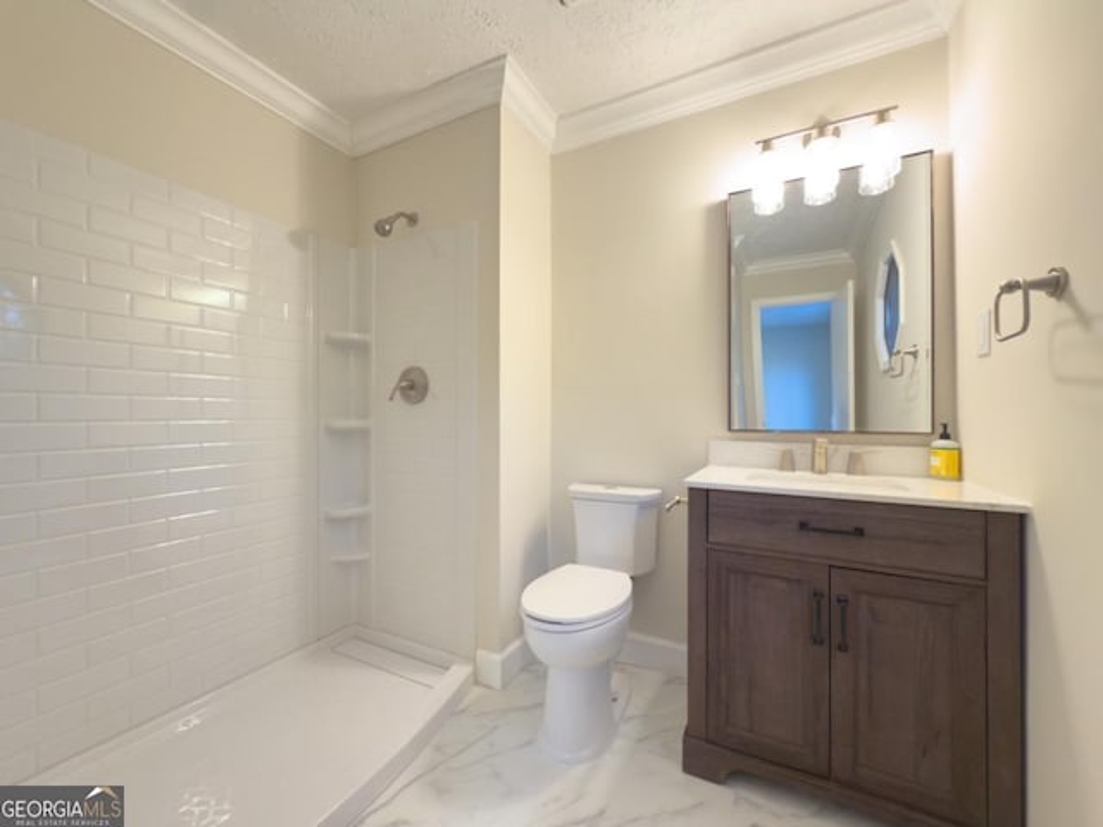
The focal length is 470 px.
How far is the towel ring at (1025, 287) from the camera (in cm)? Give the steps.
Edges: (992, 310), (1068, 288)
True span ≈ 15.6 cm
Span in pixels = √((1068 − 992)² + (310 − 288)²) = 79 px
Distance = focal length × true span ÷ span in pixels = 470 × 15.6 ÷ 79 = 92.8 cm
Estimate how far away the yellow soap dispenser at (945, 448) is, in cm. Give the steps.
Edges: (945, 422), (945, 480)
True span ≈ 17.9 cm
Span in pixels = 480 − 422 = 58 px
Distance = focal length × true span ÷ span in pixels = 470 × 17.9 ÷ 58 = 145.1 cm
